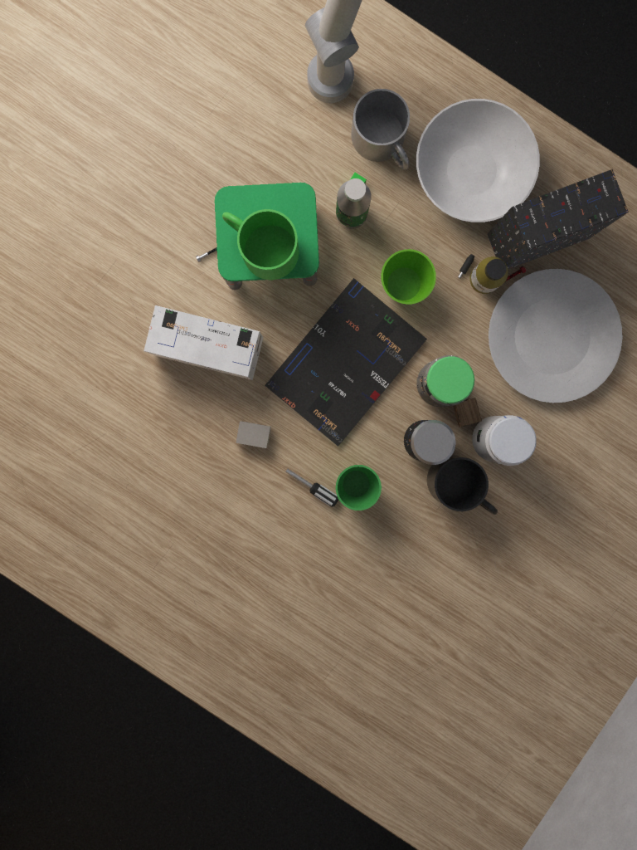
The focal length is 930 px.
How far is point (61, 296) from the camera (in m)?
1.478
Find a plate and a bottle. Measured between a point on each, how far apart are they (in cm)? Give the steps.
Plate: at (555, 335), depth ≈ 147.4 cm
Bottle: at (352, 203), depth ≈ 134.6 cm
Difference in the image plane ≈ 37.3 cm
Depth difference = 147.4 − 134.6 = 12.8 cm
Total distance = √(difference in the image plane² + depth difference²) = √(37.3² + 12.8²) = 39.4 cm
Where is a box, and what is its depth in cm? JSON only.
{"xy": [557, 219], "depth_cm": 128.8}
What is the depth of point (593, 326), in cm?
147.2
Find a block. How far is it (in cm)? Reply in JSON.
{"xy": [467, 412], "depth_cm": 145.5}
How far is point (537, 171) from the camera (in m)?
1.417
